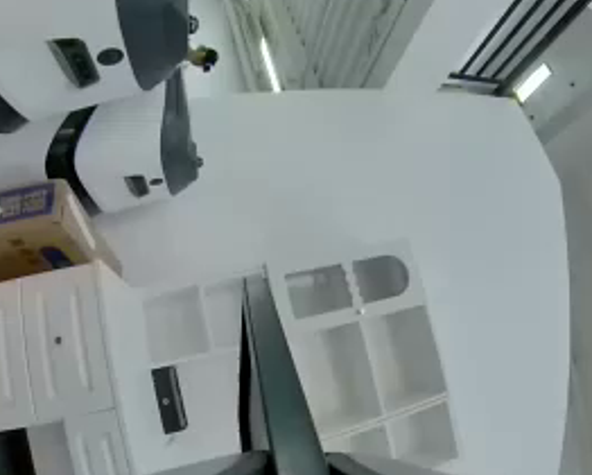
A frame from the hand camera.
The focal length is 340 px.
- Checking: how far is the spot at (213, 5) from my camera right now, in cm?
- 429 centimetres, roughly.
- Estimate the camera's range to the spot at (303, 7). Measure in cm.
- That's 349 centimetres.
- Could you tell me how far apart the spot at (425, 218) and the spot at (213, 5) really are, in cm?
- Just about 434 centimetres.
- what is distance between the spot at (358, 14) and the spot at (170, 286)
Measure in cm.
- About 264 centimetres apart.
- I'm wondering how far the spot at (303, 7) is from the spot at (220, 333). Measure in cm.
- Roughly 365 centimetres in a straight line.
